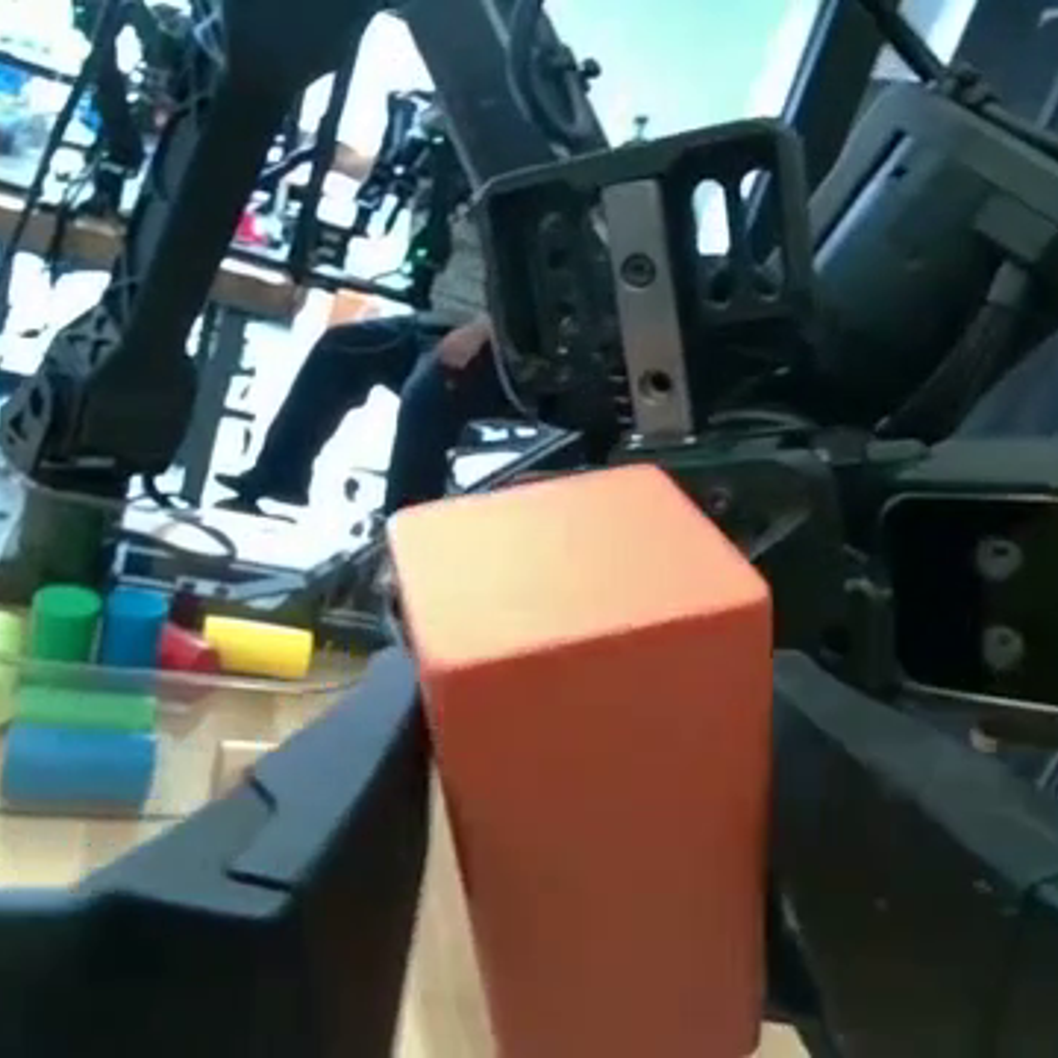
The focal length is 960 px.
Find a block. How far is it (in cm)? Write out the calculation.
Position in the image: (586, 739)
Endpoints: (444, 803), (768, 746)
Size in pixels = √((768 - 444)² + (803 - 746)²) = 329 px
Actual size ≈ 3.0 cm
Depth = focal length · actual size / size in pixels = 960 · 3.0 / 329 = 8.8 cm
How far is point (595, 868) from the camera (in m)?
0.090
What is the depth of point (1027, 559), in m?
0.173
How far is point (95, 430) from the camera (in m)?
0.509
